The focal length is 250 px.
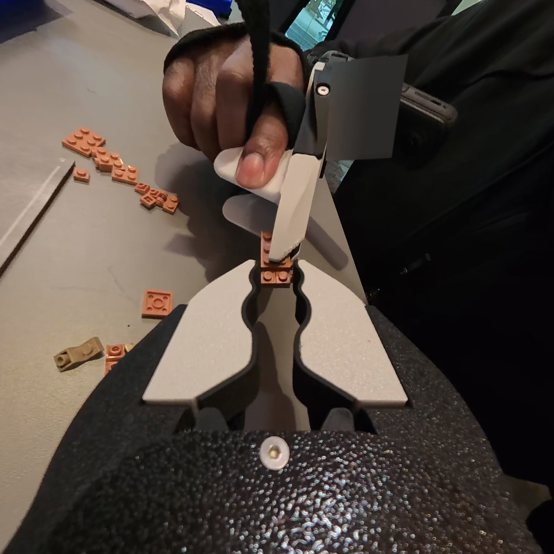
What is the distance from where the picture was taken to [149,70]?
0.270 meters

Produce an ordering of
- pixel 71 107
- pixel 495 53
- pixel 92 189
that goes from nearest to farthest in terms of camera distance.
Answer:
pixel 92 189 → pixel 71 107 → pixel 495 53

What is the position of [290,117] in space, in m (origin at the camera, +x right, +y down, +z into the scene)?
(0.007, -0.083, 0.132)

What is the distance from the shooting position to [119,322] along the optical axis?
5.38 inches

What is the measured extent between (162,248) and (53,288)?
0.063 metres

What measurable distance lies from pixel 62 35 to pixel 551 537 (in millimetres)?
582

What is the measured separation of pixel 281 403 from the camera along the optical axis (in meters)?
0.161

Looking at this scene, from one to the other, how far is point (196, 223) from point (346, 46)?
13.60 inches

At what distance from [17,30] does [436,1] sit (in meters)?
0.819

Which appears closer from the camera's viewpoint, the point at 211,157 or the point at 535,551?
the point at 535,551

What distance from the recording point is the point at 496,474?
48mm

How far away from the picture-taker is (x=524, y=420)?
185 millimetres

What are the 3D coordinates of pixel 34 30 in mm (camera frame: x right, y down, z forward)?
(-199, -202, 211)

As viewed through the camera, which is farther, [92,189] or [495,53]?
[495,53]

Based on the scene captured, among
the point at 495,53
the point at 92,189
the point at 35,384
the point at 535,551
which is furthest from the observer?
the point at 495,53

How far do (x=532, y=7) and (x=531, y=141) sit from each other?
0.139 metres

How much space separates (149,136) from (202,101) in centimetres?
9.7

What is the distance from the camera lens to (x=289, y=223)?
125 mm

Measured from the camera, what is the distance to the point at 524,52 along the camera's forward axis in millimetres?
224

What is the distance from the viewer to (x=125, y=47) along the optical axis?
0.877ft

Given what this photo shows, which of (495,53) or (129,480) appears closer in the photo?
(129,480)

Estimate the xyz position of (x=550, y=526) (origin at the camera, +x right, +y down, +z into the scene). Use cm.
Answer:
(21.7, 19.8, 19.0)

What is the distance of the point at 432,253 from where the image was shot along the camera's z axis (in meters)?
0.236
